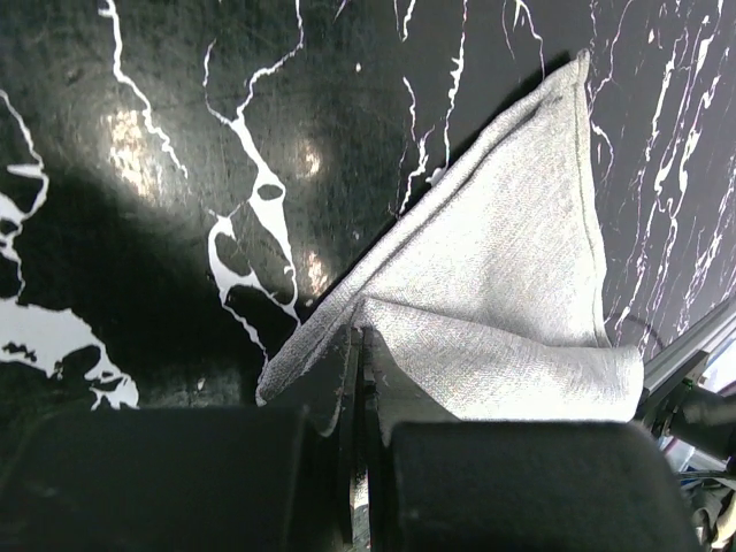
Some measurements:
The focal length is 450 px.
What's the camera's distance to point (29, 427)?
10.1 centimeters from the camera.
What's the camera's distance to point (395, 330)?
15.7 centimeters from the camera.
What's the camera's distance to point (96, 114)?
9.1 centimeters from the camera.
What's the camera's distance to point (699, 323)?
51.0 centimeters from the camera.
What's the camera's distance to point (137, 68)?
9.3 centimeters from the camera.
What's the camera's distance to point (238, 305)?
12.6 centimeters from the camera.
